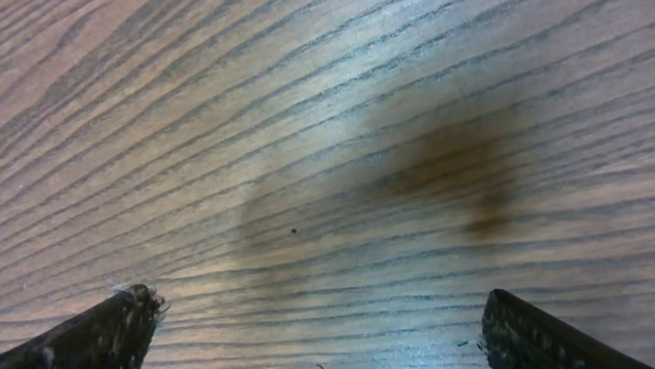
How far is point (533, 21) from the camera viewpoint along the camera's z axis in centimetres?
10.3

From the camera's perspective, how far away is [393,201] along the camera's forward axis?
0.125 m

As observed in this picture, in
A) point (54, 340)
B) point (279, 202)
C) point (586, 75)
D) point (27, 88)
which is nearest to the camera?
point (54, 340)

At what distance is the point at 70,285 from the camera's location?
179mm

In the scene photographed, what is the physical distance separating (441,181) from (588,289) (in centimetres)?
6.2

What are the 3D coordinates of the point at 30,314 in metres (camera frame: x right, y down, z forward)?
(-0.171, 0.076, 0.191)

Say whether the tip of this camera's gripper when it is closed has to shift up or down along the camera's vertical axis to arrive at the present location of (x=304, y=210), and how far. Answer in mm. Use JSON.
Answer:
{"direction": "up", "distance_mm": 24}

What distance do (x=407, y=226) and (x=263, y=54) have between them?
3.35 inches

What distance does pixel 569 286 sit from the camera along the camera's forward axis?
115 mm

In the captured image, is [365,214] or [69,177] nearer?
[365,214]

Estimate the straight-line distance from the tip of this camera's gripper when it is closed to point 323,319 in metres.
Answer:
0.054

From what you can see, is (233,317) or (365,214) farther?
(233,317)

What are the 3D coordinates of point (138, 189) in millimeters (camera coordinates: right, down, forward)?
(-87, 3, 154)

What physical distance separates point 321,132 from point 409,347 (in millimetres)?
94

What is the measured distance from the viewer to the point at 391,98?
0.118 meters

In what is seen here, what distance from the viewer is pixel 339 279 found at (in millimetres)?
137

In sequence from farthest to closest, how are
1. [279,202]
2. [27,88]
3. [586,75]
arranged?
[27,88] → [279,202] → [586,75]

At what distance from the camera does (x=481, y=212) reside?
0.387 feet

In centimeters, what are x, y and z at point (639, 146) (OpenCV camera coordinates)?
(9.8, -1.1, 10.2)

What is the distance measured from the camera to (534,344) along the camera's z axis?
0.240 ft

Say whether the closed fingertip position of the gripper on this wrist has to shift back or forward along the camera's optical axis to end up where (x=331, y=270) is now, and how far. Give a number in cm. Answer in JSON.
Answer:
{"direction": "forward", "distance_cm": 4.3}

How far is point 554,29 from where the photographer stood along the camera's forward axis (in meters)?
0.102

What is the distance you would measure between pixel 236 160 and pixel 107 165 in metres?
0.068

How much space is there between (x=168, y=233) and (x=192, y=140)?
1.83 inches

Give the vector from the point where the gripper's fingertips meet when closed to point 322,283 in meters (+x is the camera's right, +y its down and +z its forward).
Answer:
(-0.001, 0.007, 0.045)

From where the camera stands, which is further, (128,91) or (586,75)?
(128,91)
